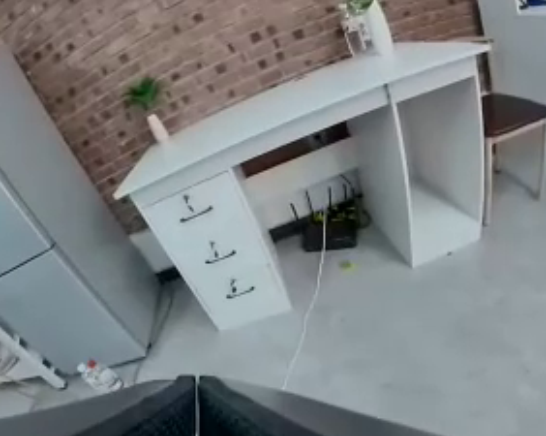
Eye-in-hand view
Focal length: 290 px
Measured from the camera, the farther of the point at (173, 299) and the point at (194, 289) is the point at (173, 299).
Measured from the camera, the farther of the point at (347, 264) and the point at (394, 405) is the point at (347, 264).
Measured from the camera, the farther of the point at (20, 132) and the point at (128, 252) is the point at (128, 252).
